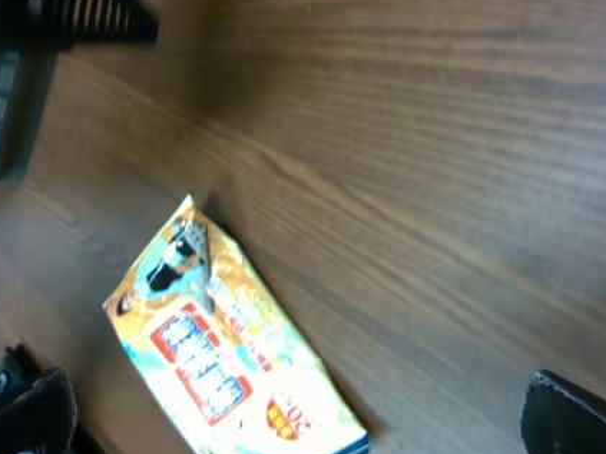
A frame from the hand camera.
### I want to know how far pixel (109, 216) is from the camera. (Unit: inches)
Pixel (109, 216) sits about 18.7 inches away.

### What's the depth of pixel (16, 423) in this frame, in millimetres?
75 millimetres from the camera.

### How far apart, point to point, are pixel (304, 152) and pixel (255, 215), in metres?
My estimate is 0.064 metres.

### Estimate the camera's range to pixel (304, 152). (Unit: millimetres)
Roughly 335 millimetres.

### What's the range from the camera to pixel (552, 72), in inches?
Roughly 9.6 inches.

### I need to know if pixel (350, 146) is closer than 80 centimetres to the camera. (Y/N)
Y

